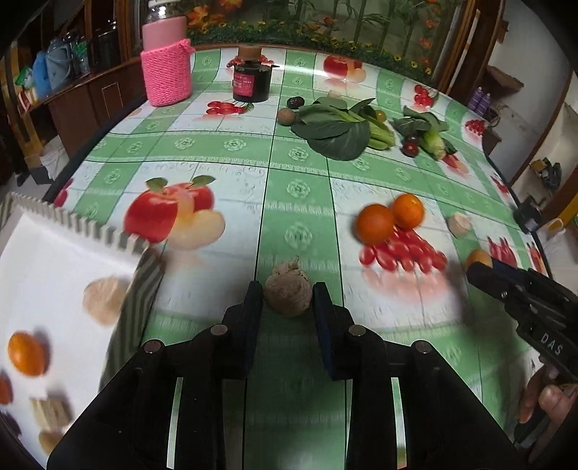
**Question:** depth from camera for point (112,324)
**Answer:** 3.9 inches.

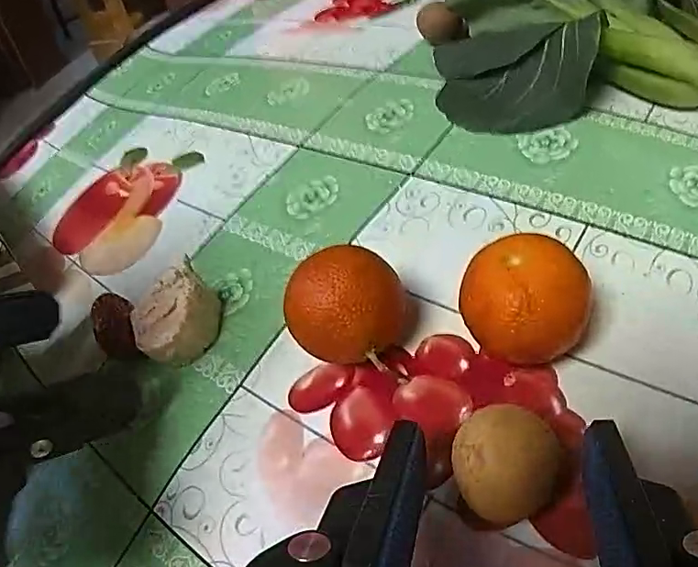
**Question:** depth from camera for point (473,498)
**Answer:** 4.3 inches.

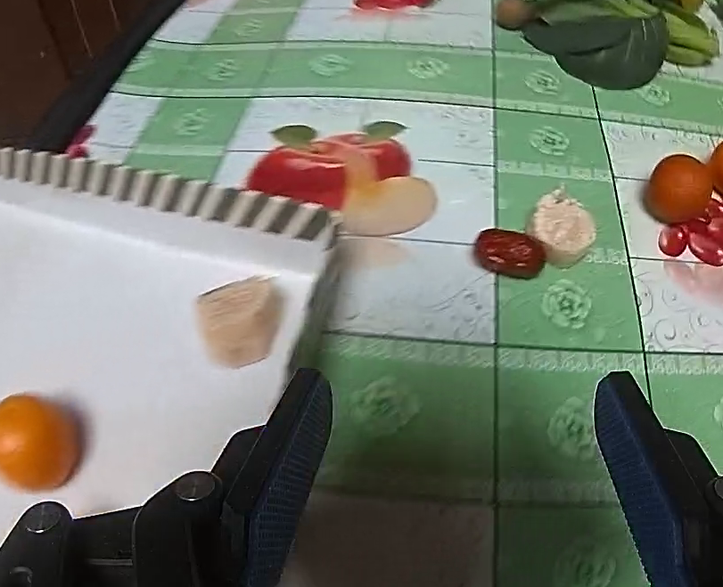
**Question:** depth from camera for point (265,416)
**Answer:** 7.3 inches.

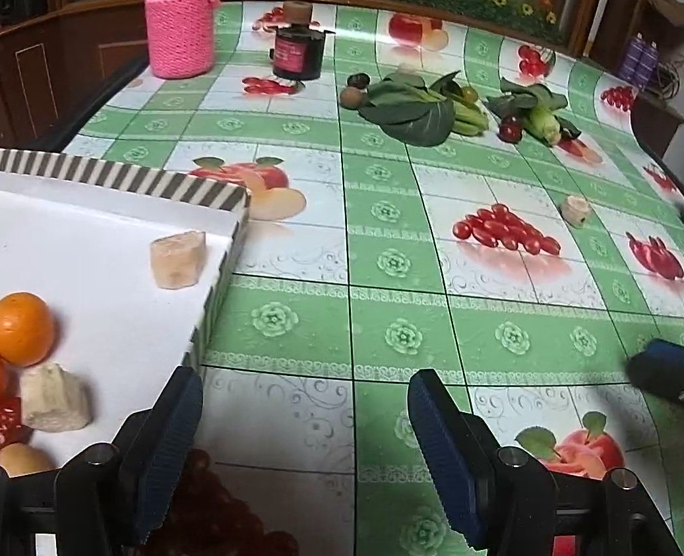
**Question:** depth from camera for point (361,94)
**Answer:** 14.8 inches.

